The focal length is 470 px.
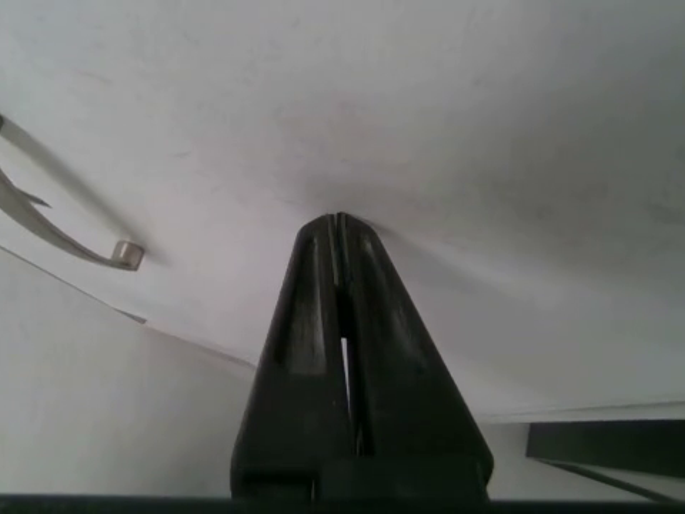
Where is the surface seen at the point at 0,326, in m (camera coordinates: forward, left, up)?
(0.837, 0.660, -0.134)

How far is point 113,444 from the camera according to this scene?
2.499ft

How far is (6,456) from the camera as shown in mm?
763

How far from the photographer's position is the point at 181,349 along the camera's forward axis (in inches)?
31.78

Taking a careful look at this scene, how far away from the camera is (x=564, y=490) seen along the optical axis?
2.702 feet

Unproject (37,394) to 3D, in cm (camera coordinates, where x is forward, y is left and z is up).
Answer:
(79.1, 55.2, -25.0)

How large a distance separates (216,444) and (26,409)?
358 millimetres

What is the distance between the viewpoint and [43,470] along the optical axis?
75.6 cm

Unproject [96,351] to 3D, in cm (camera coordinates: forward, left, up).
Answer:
(81.3, 45.2, -17.4)

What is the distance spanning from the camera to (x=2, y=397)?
791 mm

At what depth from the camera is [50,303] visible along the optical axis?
848mm

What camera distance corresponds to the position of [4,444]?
768 millimetres

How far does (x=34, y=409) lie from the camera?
2.567 ft
